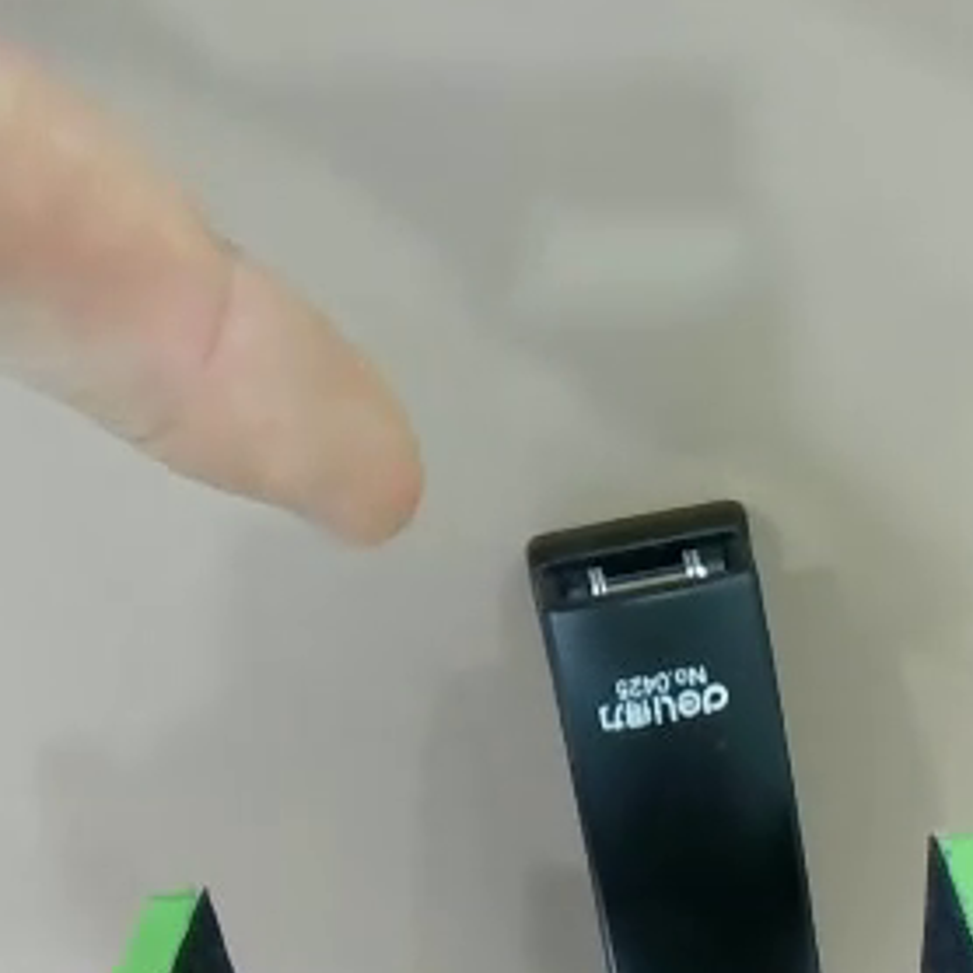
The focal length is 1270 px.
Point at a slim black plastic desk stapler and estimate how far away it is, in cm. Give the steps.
Pixel: (701, 936)
Endpoints: (602, 935), (811, 894)
Size in the image = sqrt((811 - 602)^2 + (935 - 894)^2) = 213 px
Real size: about 2.8 cm
Distance from the camera = focal length * real size / size in the image = 1270 * 2.8 / 213 = 16.7 cm
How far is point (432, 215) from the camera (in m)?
0.180
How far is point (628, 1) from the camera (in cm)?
16.9
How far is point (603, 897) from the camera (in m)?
0.159
